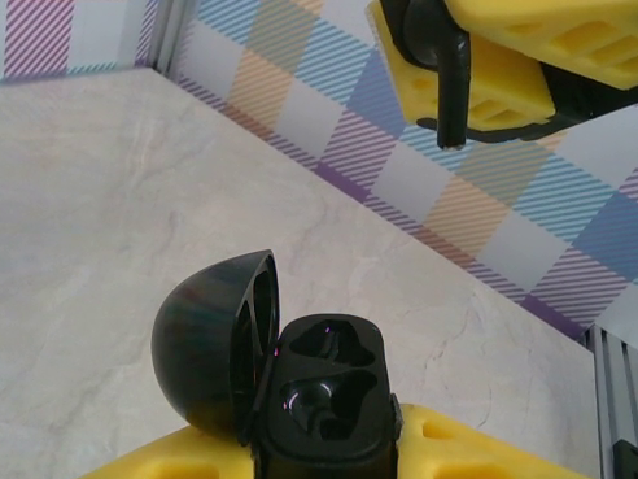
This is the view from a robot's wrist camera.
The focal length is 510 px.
ok so the spot at pixel 492,126 and the black charging case located at 327,417, which one is further away from the camera in this shot Answer: the spot at pixel 492,126
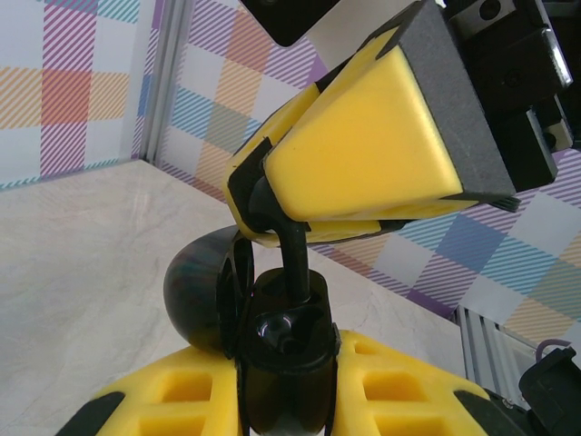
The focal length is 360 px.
ok so the glossy black case located at 195,291 and the spot at pixel 458,351, which one is further away from the camera in this shot Answer: the spot at pixel 458,351
